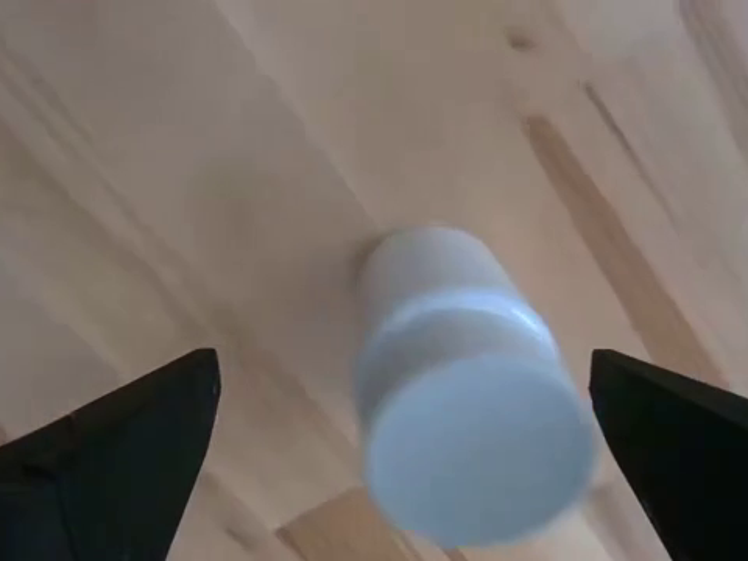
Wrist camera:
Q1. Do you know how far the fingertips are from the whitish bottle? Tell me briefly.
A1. That's about 3.7 centimetres.

